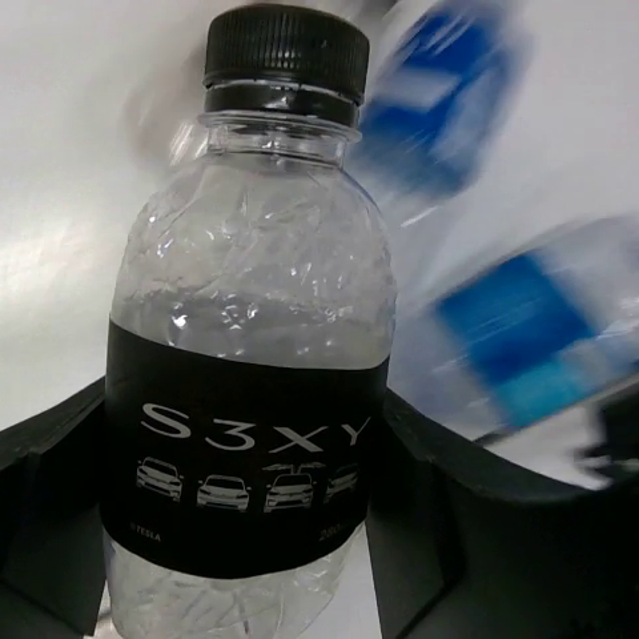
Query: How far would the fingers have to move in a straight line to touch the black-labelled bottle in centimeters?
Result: 6.4 cm
